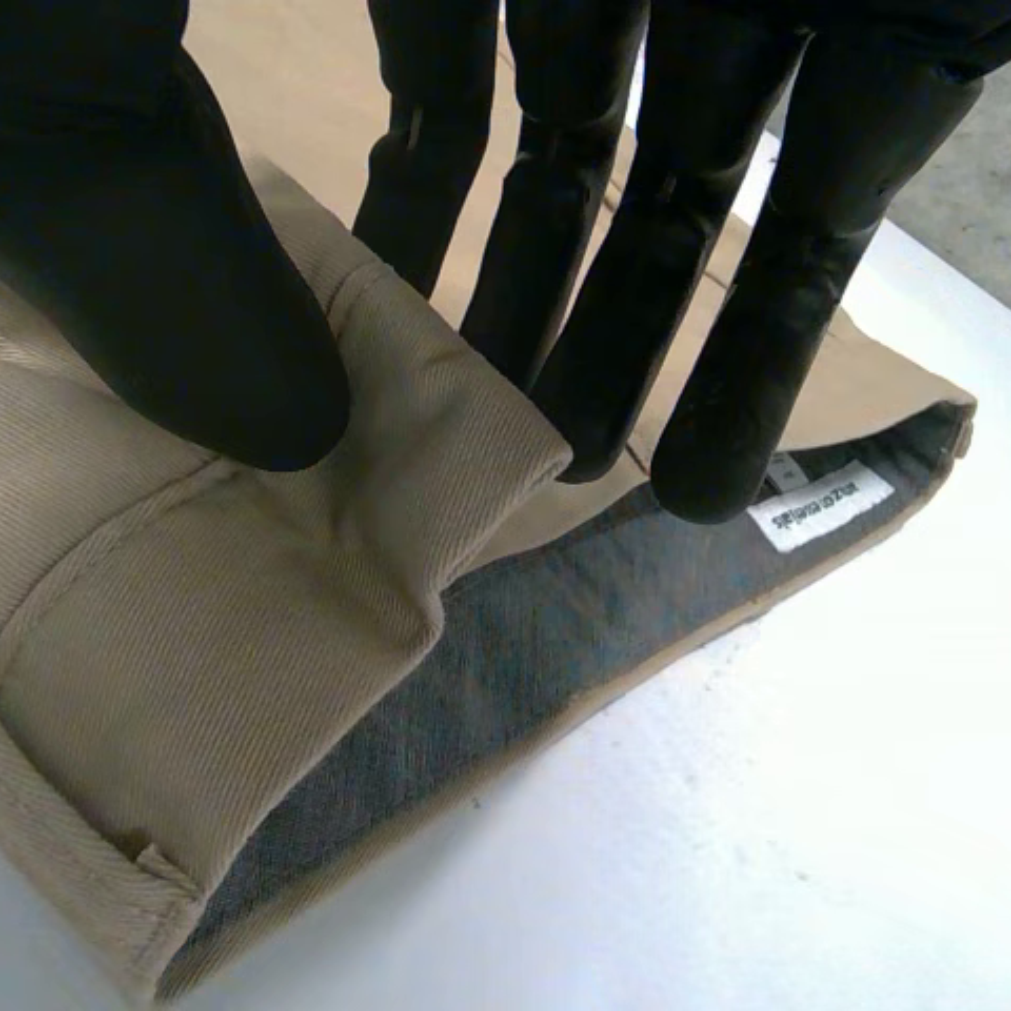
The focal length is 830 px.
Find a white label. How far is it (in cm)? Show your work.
Pixel: (822, 508)
Endpoints: (812, 483), (834, 529)
Apparent span = √((834 - 812)² + (529 - 483)²) = 51 px
True span ≈ 1.6 cm
Depth = focal length · true span / apparent span = 830 · 1.6 / 51 = 26.0 cm
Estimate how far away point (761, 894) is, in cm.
15.8
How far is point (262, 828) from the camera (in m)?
0.121
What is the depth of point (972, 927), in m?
0.178
